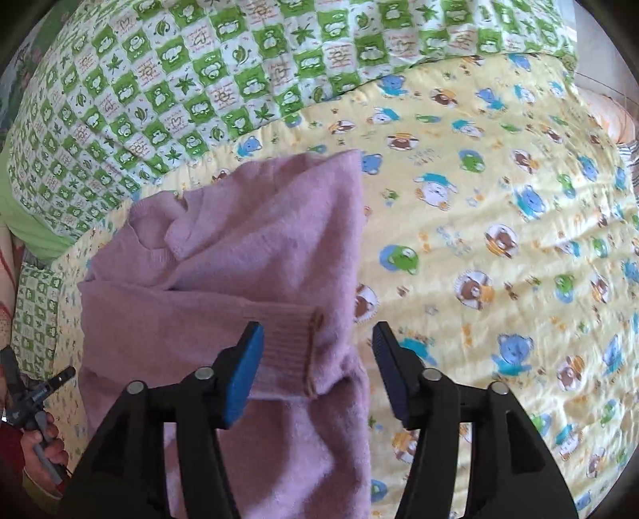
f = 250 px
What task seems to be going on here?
Folding a sweater on a bed.

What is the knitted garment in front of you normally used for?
Wearing to keep warm.

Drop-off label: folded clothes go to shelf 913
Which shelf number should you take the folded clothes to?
The folded clothes should go to shelf 913.

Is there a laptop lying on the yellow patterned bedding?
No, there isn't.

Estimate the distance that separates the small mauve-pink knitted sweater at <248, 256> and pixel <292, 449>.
Roughly 14.8 centimeters.

